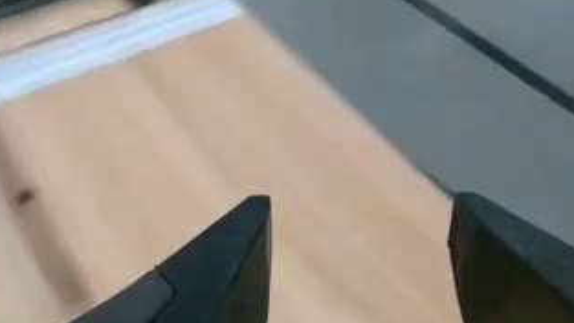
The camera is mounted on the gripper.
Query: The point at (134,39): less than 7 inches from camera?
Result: no
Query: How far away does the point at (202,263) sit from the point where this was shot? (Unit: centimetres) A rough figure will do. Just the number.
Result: 8
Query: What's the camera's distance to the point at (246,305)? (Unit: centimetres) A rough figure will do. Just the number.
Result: 8
